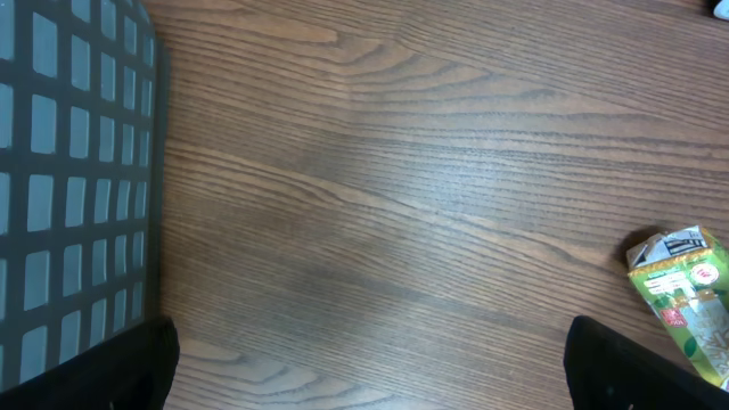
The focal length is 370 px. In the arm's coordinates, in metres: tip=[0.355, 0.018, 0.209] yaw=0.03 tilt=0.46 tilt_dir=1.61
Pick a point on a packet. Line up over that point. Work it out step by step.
Packet: pixel (679, 261)
Where the gripper would land: (366, 246)
Error right in the image ≈ 0.227 m
Error up in the image ≈ -0.004 m
Image right, in the arm's axes = (cos(yaw), sin(yaw)) = (cos(0.03), sin(0.03)) = (1.000, 0.030)
Image up, in the arm's axes = (-sin(yaw), cos(yaw)) = (-0.030, 1.000)
Move = error right · image right + error up · image up = 0.227 · (1.000, 0.030) + (-0.004) · (-0.030, 1.000) = (0.227, 0.003) m
Target = tip + move = (0.355, 0.018) + (0.227, 0.003) = (0.582, 0.021) m
Distance to move = √(0.227² + 0.003²) = 0.227 m
Lined up before the move (within 0.02 m)? 0.227 ≥ 0.02, so no
